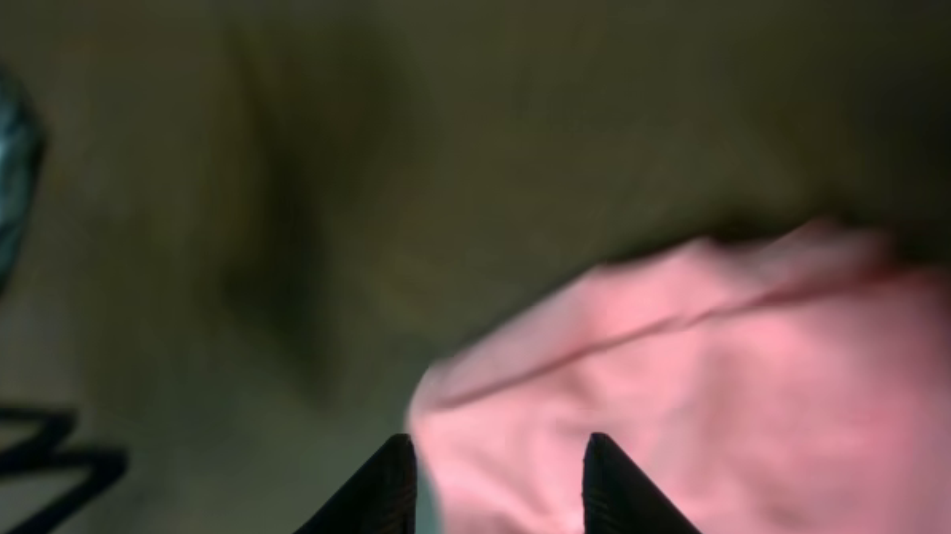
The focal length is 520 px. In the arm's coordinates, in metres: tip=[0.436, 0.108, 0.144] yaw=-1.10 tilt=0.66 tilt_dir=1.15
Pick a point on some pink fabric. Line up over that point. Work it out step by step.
Pink fabric: pixel (776, 365)
Where the gripper would land: (653, 385)
Offset right in the image: about 0.051 m
Offset up in the image: about 0.011 m
Image right, in the arm's axes = (cos(yaw), sin(yaw)) = (cos(-1.10), sin(-1.10)) = (0.454, -0.891)
Image up, in the arm's axes = (-sin(yaw), cos(yaw)) = (0.891, 0.454)
Move = offset right * image right + offset up * image up = 0.051 * (0.454, -0.891) + 0.011 * (0.891, 0.454) = (0.033, -0.040) m
Target = tip + move = (0.436, 0.108) + (0.033, -0.040) = (0.469, 0.068) m
Distance to move = sqrt(0.033^2 + (-0.040)^2) = 0.052 m
Lined up before the move (within 0.02 m)? 0.052 >= 0.02, so no
